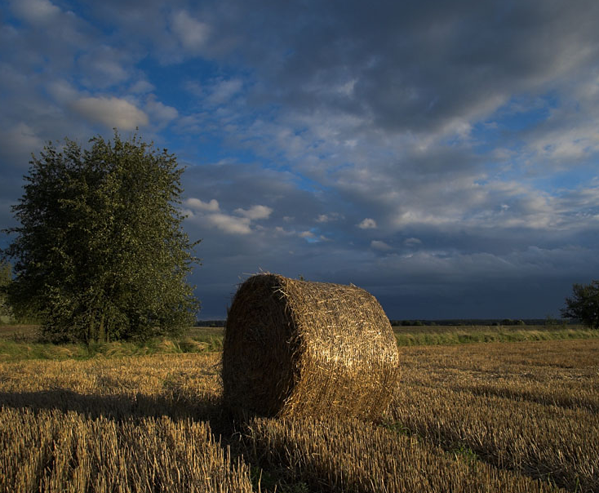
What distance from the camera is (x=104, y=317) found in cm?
1875

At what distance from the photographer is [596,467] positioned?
3761mm

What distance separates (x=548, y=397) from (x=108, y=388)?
26.5 ft

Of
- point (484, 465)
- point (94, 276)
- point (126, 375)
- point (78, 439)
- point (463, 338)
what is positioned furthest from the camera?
point (463, 338)

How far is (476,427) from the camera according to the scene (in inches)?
203

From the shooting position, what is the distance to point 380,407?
6.35m

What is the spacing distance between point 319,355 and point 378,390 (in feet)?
3.78

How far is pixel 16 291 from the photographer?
18.9 m

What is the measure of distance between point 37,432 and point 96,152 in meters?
17.3

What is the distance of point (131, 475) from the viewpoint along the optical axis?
3737 mm

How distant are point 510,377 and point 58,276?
16953mm

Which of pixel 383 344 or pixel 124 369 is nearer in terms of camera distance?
pixel 383 344

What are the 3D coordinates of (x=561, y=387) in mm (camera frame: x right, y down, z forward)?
(5158, 2779, 8426)

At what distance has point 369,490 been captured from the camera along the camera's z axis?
340 cm

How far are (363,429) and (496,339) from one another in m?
26.2

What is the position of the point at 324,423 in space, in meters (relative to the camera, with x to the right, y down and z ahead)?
(0.32, 2.25, 5.54)

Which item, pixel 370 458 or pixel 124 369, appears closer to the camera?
pixel 370 458

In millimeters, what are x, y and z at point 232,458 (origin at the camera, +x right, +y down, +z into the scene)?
(-704, 2255, 4659)

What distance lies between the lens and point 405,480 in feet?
10.9

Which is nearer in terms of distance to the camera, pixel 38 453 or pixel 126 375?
pixel 38 453

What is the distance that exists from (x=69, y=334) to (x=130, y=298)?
2.76m

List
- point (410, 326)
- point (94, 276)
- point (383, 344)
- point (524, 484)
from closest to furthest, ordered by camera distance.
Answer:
point (524, 484), point (383, 344), point (94, 276), point (410, 326)

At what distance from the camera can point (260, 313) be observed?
6.75 m
